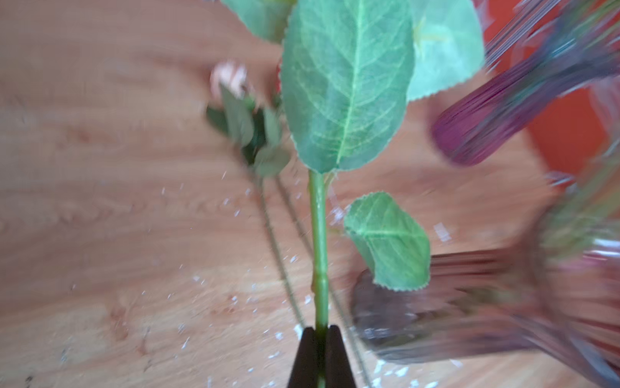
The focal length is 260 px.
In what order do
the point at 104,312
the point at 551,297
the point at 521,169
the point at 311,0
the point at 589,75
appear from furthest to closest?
the point at 521,169 → the point at 589,75 → the point at 104,312 → the point at 551,297 → the point at 311,0

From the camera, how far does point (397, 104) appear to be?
7.0 centimetres

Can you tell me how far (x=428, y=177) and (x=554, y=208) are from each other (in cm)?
30.8

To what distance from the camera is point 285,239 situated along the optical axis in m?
0.310

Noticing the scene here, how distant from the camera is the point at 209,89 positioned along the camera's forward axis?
357 millimetres

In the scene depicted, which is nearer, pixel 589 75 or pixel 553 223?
pixel 553 223

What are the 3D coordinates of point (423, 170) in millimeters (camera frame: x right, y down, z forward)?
(197, -37, 436)

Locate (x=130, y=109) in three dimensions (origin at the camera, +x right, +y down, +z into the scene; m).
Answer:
(-0.210, -0.092, 0.310)

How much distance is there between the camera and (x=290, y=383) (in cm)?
6.8

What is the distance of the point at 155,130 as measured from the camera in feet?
1.018

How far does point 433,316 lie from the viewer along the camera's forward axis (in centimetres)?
21.7

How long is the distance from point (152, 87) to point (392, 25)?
355 millimetres

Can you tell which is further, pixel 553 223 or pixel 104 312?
pixel 104 312

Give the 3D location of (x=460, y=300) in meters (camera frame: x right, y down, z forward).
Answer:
(0.118, 0.078, 0.198)

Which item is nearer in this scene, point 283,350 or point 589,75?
point 283,350

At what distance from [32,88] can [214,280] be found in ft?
0.893

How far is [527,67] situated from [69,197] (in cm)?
55.0

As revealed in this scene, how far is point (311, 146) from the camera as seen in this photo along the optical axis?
0.242ft

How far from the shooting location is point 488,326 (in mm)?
181

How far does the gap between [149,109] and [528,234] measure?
379mm

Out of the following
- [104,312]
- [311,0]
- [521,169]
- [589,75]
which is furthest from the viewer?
[521,169]

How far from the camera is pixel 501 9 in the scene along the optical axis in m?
0.600

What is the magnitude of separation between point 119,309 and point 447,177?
0.482 m
